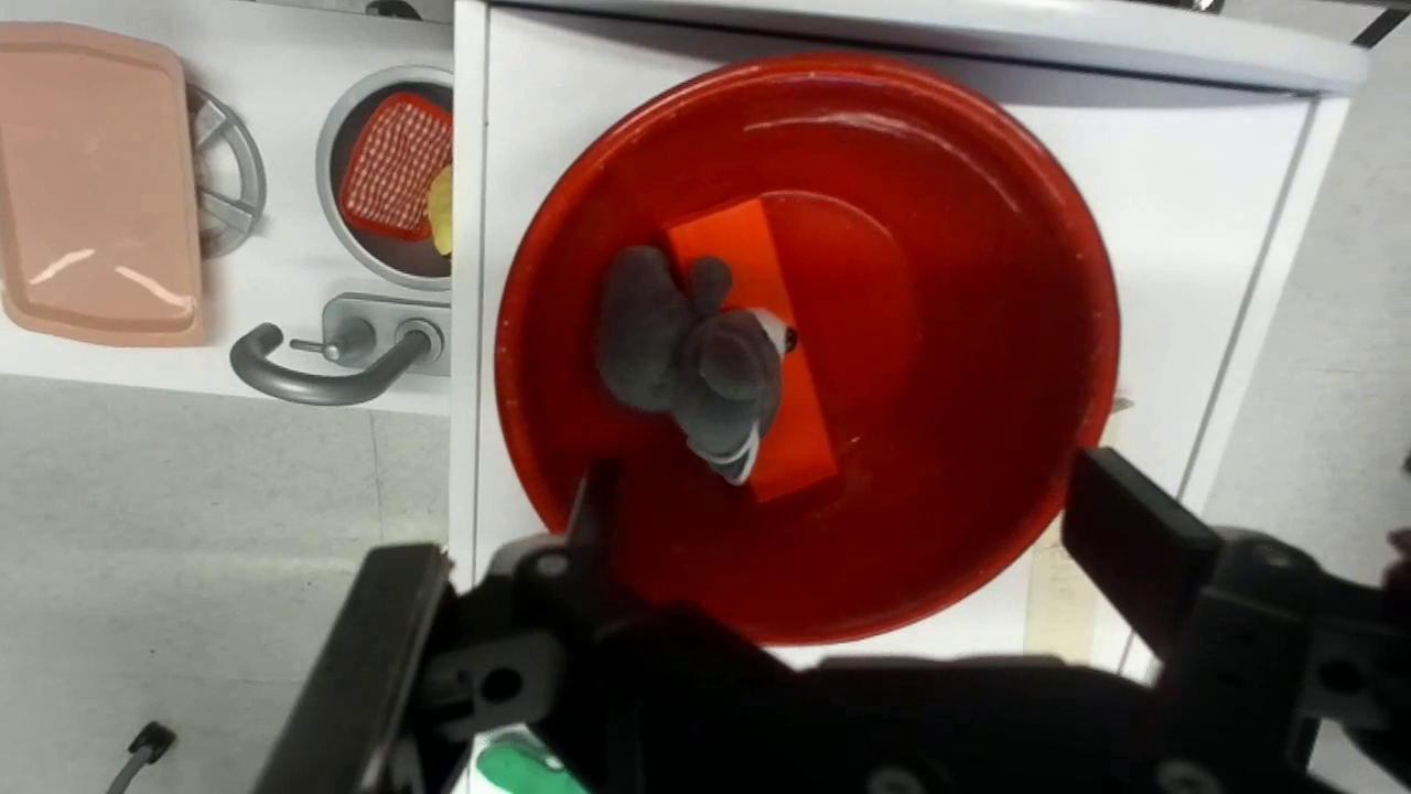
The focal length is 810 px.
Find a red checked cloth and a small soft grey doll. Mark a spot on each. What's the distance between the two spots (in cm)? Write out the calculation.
Red checked cloth: pixel (399, 158), depth ~ 61.1 cm
Small soft grey doll: pixel (688, 354), depth ~ 21.2 cm
Difference in the image plane ~ 28.2 cm
Depth difference = 61.1 - 21.2 = 39.9 cm
Total distance = sqrt(difference in the image plane**2 + depth difference**2) = sqrt(28.2**2 + 39.9**2) = 48.9 cm
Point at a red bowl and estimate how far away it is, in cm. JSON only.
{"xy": [938, 244], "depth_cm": 23.6}
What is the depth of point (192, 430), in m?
1.160
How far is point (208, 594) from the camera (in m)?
1.249
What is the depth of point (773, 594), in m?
0.241
